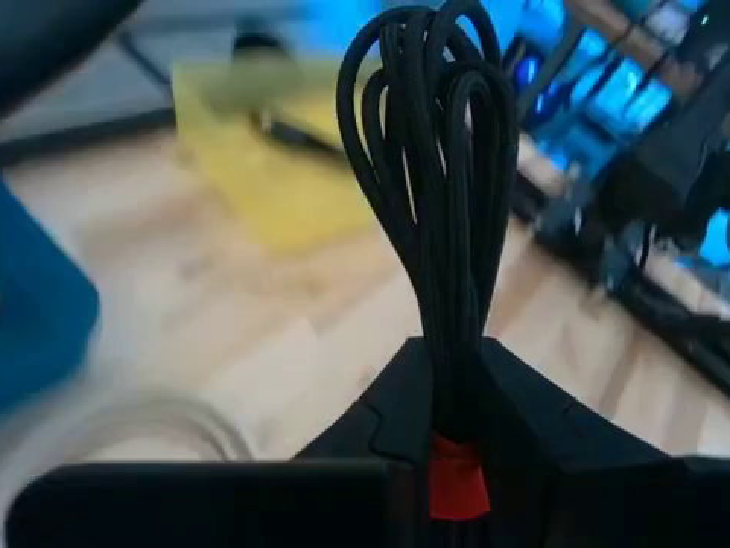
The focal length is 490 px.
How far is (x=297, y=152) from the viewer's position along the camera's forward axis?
0.54 m

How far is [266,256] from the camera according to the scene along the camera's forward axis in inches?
17.05

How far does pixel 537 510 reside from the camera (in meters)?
0.06

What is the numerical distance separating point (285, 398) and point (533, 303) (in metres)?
0.29

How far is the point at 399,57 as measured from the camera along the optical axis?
8.8 cm

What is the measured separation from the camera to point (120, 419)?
314 millimetres

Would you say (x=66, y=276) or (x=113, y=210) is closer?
(x=66, y=276)

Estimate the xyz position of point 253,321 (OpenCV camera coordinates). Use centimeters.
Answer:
(-8.5, 3.7, 38.8)

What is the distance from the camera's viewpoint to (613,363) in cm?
50.2

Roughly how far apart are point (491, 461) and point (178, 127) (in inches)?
18.31

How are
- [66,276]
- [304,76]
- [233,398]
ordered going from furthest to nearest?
[304,76]
[233,398]
[66,276]

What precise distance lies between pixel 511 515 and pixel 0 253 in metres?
0.38

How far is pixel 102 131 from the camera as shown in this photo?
0.44 meters

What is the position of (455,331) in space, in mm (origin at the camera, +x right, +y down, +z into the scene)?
(17, 11, 93)

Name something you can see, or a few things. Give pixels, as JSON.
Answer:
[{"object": "red tie", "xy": [453, 475]}]

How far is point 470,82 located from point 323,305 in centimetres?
34.1

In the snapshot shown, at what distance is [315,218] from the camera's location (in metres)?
0.47

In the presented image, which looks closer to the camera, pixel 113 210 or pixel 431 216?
pixel 431 216
